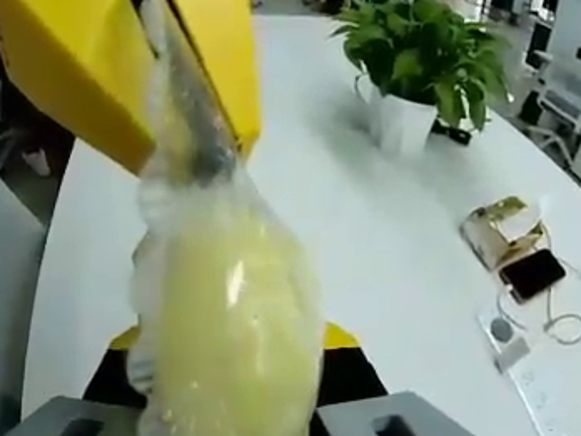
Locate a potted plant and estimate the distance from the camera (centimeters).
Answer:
(421, 59), 54.3 centimeters

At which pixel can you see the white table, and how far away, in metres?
[366,219], 0.566 metres

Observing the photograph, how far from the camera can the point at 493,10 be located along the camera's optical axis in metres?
4.478

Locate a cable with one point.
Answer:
[553,323]

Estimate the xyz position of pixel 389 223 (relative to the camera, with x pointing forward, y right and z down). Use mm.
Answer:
(567, 164, 12)

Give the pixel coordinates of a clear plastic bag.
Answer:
[224,318]

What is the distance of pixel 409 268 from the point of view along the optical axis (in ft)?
1.648

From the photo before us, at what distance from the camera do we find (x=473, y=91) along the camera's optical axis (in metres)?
0.586

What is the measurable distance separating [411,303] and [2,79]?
6.519 feet

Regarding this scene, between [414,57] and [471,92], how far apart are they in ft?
0.536

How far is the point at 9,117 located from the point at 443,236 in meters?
2.120

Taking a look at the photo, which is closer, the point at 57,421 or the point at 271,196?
the point at 57,421

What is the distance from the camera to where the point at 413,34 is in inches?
21.34

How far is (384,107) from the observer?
658 mm

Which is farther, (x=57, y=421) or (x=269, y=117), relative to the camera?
(x=269, y=117)

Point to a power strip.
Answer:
[540,393]

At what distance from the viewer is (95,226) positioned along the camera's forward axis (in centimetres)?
47.2

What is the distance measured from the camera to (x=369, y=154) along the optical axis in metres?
0.708

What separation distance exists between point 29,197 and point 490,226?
1.974 meters

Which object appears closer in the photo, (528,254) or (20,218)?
(20,218)

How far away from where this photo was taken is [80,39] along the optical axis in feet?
0.110

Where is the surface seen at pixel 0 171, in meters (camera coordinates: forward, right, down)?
(1.557, -1.698, -0.212)
